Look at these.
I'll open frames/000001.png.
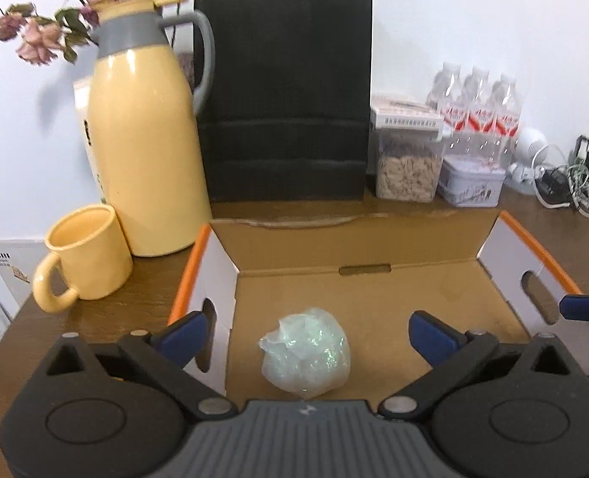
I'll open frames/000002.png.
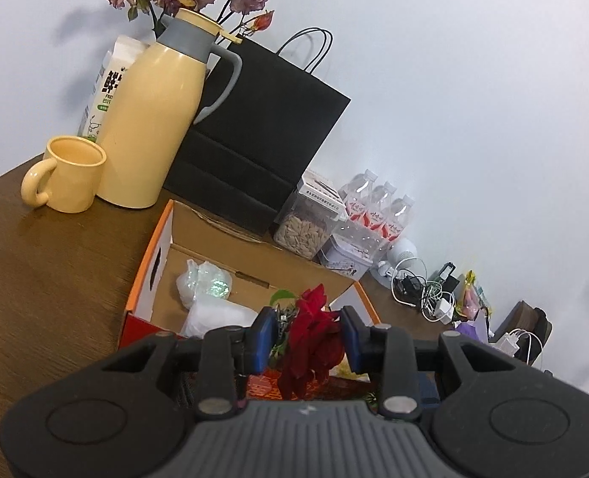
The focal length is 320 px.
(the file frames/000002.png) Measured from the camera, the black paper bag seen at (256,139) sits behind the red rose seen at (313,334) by 43.7 centimeters.
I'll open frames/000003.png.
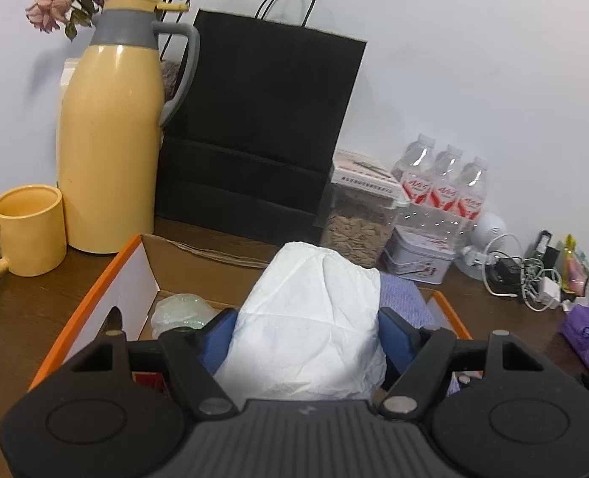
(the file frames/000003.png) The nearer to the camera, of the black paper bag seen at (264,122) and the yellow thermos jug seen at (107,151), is the yellow thermos jug.
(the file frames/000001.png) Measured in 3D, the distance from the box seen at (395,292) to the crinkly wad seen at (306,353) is 14.9 centimeters.
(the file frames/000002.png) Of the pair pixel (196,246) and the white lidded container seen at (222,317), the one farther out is pixel (196,246).
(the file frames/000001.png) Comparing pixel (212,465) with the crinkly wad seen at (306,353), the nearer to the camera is pixel (212,465).
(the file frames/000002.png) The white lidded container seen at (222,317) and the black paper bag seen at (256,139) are 39.7 centimeters apart.
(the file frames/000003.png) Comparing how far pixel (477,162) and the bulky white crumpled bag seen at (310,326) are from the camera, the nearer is the bulky white crumpled bag seen at (310,326).
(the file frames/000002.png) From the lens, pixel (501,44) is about 59.2 centimeters away.
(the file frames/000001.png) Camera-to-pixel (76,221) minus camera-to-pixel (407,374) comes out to 9.5 centimeters.
